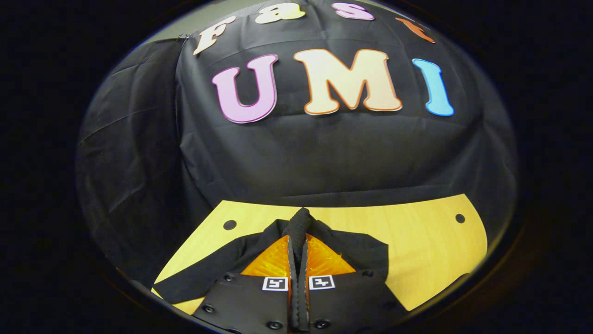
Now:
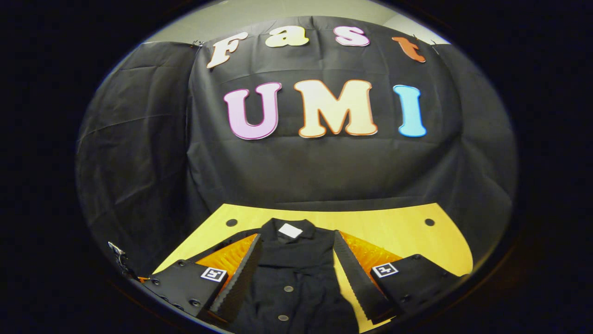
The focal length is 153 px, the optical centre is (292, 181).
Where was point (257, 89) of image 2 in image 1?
[249, 64]
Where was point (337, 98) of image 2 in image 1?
[349, 67]
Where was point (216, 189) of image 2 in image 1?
[215, 183]
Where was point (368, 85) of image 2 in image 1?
[383, 56]
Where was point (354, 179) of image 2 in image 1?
[376, 165]
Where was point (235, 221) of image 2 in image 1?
[234, 223]
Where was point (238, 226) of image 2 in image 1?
[237, 229]
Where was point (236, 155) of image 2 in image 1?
[232, 142]
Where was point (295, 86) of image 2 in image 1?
[295, 56]
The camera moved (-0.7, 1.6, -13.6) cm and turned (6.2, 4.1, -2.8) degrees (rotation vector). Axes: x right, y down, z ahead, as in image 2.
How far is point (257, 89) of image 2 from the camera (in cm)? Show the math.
Same point in image 1: (249, 64)
Lens distortion: too large to triangulate
Depth by eye ≈ 58.1 cm
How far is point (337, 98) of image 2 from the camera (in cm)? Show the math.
Same point in image 1: (349, 67)
Lens distortion: too large to triangulate
Depth by eye ≈ 55.5 cm
